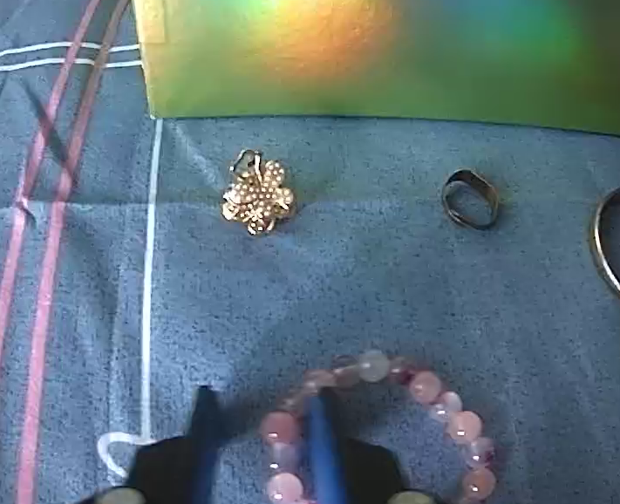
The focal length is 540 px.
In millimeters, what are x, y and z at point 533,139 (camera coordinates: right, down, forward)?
(92, -46, 203)

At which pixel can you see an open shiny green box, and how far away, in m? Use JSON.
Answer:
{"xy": [437, 45], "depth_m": 0.171}

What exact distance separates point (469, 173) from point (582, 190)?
0.05 meters

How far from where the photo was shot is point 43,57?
8.36 inches

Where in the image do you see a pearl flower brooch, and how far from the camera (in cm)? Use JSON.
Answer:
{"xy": [258, 204], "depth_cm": 15.5}

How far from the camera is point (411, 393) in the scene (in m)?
0.14

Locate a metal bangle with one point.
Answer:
[600, 237]

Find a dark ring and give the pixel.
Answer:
(472, 213)

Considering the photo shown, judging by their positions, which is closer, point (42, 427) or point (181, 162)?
point (42, 427)

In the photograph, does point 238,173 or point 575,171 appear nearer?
point 238,173

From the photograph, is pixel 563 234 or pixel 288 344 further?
pixel 563 234

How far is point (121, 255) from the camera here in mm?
155

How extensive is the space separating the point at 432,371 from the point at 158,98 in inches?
5.07

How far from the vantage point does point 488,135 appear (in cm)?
20.1

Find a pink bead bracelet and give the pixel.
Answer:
(463, 429)

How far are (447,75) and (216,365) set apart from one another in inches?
5.04

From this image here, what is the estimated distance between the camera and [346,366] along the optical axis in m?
0.14

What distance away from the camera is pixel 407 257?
0.16 meters

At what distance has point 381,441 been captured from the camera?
127 millimetres

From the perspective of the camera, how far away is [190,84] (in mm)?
177

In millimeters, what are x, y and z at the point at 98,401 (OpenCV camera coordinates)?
(-54, 38, 126)
